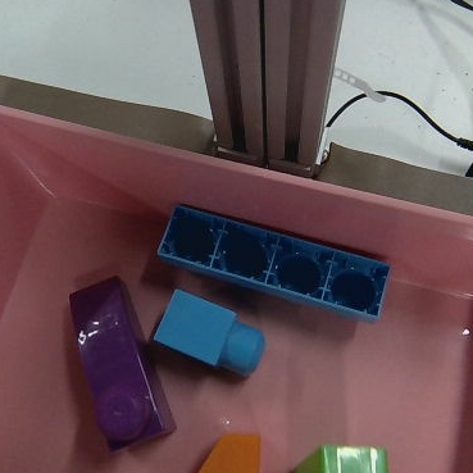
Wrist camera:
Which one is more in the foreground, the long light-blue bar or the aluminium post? the aluminium post
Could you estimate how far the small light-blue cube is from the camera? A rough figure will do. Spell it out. thirteen inches
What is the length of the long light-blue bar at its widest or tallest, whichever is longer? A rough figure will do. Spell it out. five inches
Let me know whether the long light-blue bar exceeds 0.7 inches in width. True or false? true
